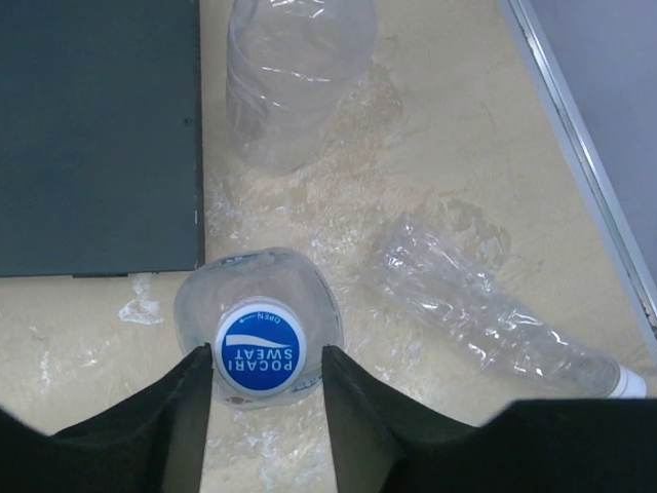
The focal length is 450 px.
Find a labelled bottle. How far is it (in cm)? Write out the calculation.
Position in the image: (440, 288)
Endpoints: (479, 364), (522, 305)
Size in the image = sqrt((522 - 479)^2 + (364 - 305)^2) = 73 px
Real size: about 5.5 cm
Distance from the camera = focal length * real size / size in the image = 450 * 5.5 / 73 = 33.9 cm
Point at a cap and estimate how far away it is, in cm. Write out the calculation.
Position in the image: (259, 348)
Endpoints: (247, 395), (274, 298)
Size in the image = sqrt((274 - 247)^2 + (395 - 298)^2) = 101 px
Real size: about 3.0 cm
Distance from the camera = focal length * real size / size in the image = 450 * 3.0 / 101 = 13.4 cm
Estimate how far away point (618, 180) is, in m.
0.376
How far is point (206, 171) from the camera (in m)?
0.343
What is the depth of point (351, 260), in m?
0.342
